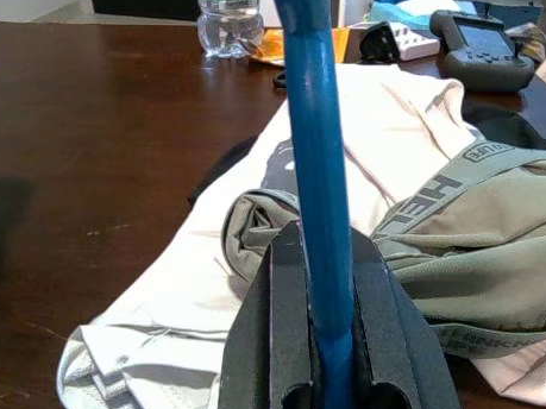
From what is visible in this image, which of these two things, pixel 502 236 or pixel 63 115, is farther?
pixel 63 115

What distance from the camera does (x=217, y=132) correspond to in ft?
1.48

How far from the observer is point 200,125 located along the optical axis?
46.2 centimetres

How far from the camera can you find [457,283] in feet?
0.73

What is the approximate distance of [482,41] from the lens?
1.838 ft

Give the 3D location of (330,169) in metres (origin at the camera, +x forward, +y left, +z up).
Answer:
(0.062, -0.007, 0.005)

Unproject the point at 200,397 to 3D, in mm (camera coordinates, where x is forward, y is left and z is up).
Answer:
(218, 31, -84)

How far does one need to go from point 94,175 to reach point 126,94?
0.16 metres

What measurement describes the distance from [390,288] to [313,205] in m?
0.03

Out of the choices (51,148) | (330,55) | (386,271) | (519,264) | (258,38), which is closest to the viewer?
(330,55)

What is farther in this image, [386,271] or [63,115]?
[63,115]

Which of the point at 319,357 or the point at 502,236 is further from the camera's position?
the point at 502,236

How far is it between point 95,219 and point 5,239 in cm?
5.7

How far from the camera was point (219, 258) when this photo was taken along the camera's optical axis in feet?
0.96

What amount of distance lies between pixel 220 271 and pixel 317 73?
0.767 ft

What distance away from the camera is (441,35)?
0.61 m

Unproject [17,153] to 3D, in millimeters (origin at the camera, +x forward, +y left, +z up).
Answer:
(413, 217, 44)

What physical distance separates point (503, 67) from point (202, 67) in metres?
0.35

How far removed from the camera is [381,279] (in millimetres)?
85

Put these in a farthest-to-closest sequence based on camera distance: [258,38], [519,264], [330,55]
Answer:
1. [258,38]
2. [519,264]
3. [330,55]

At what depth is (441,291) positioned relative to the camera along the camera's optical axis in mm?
224

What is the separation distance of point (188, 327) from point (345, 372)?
0.18 meters

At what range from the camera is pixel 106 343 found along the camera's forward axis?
0.24 meters
